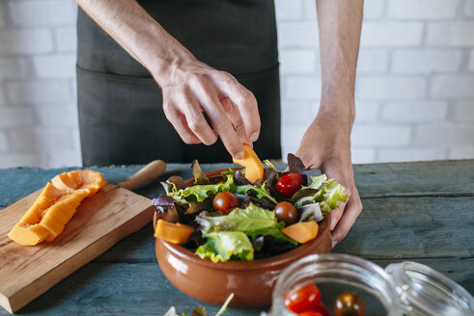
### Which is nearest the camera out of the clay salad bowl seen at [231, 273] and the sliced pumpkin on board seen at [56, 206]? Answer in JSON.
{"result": "clay salad bowl"}

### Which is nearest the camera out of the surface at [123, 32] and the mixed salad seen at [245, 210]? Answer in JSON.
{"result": "mixed salad seen at [245, 210]"}

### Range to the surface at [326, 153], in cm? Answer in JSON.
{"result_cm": 102.1}

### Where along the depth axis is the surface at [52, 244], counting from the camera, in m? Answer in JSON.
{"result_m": 0.930}

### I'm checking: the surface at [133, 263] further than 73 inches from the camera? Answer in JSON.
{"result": false}

